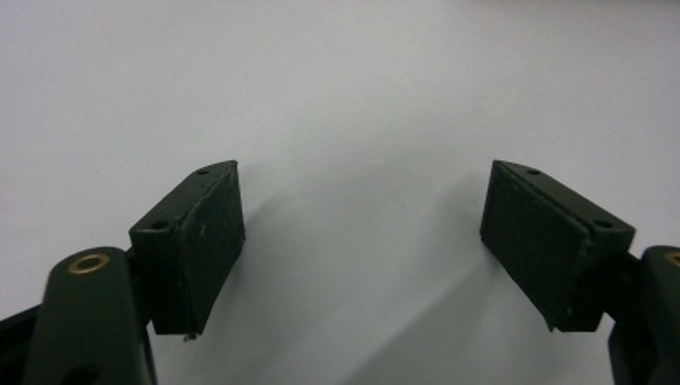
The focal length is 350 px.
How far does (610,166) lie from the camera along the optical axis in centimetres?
12.2

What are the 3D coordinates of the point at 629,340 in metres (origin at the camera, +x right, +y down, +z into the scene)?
(0.053, 0.027, 0.062)

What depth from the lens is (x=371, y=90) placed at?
0.14m

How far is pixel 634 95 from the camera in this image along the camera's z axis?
0.444 feet

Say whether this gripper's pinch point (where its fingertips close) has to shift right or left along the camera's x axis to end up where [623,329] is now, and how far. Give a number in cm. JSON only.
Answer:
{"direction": "right", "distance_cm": 4.2}

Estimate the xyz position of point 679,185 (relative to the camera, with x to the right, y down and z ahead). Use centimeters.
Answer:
(11.7, -0.2, 11.9)

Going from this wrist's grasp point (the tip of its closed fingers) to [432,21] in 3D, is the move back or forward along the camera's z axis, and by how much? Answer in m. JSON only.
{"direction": "forward", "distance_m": 0.037}

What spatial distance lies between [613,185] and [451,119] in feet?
0.20

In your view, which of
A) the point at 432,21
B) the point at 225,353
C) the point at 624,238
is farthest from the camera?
the point at 432,21

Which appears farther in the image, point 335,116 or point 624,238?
point 335,116

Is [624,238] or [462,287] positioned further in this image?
[462,287]

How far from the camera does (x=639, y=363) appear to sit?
61mm

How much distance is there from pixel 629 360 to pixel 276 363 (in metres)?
0.08

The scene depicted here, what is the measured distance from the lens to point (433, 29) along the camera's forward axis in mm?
148

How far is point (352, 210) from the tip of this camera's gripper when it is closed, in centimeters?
0.8

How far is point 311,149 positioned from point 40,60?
0.12m

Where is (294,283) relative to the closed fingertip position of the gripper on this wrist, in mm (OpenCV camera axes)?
(-24, 22, -5)

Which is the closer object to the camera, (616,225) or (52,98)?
(616,225)

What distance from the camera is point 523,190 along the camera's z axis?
8.2 cm

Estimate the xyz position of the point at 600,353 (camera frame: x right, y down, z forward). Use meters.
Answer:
(0.072, 0.044, 0.094)

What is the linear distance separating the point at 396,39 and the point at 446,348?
0.393 ft

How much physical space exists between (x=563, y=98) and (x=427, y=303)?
9.9cm

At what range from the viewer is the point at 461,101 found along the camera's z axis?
13.4cm

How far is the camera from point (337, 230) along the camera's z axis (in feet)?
0.38

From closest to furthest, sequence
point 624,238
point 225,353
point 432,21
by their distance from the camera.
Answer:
point 624,238 → point 225,353 → point 432,21

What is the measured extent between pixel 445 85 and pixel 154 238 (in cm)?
11.6

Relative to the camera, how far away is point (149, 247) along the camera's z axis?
0.07 meters
